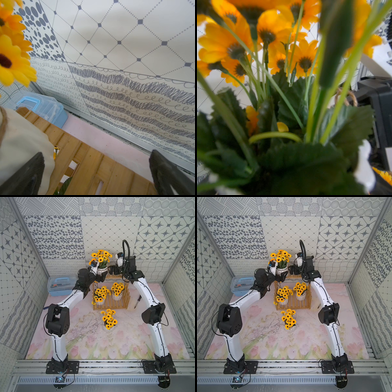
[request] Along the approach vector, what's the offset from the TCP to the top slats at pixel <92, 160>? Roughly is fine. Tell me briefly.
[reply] The top slats at pixel <92, 160> are 14 millimeters ahead.
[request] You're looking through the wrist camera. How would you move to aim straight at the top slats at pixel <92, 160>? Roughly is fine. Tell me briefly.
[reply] Shift it 3 millimeters left and 24 millimeters down.
